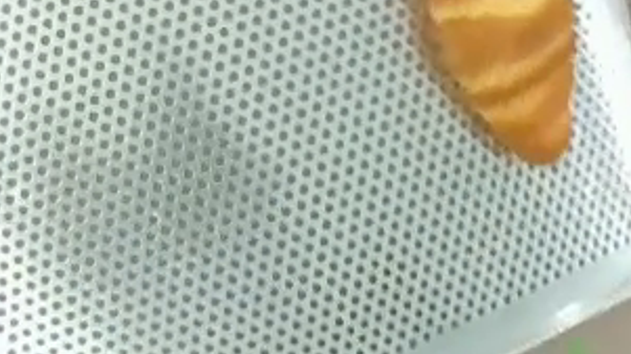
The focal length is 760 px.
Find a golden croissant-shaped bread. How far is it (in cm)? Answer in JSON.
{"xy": [497, 47], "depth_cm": 33.7}
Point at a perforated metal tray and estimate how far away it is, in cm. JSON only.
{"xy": [185, 158], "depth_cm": 35.6}
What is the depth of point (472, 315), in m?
0.396
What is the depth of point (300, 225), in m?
0.371
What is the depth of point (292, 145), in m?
0.366
